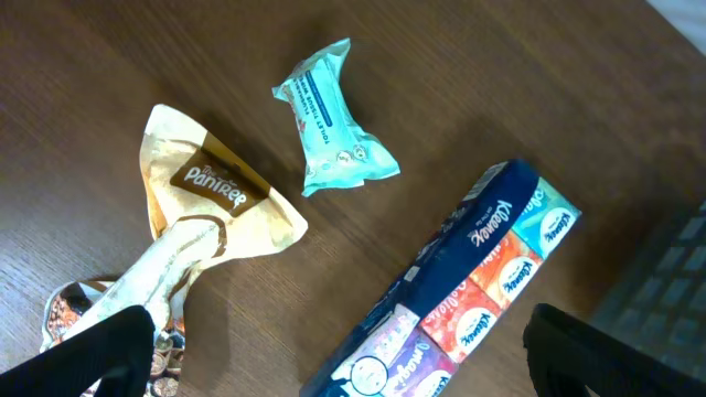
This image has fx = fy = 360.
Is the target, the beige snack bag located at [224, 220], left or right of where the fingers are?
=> Left.
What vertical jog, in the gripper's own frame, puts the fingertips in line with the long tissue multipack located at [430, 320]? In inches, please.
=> Down: 5.0 inches.
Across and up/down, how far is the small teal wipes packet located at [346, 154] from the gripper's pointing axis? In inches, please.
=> Left: 0.2 inches, down: 0.8 inches.
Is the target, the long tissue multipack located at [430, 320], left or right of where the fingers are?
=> Right.
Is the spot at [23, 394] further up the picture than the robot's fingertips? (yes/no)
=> No.
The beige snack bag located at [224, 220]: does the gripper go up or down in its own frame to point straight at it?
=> Down.
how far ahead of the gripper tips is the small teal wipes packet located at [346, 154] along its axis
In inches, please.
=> Roughly 7.8 inches.
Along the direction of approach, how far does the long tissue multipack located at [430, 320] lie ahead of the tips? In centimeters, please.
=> Roughly 13.1 centimeters.
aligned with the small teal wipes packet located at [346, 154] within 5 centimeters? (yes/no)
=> Yes.
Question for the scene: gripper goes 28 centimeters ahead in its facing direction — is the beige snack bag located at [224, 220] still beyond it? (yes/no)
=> No.
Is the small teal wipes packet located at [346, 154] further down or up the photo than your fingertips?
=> Up.
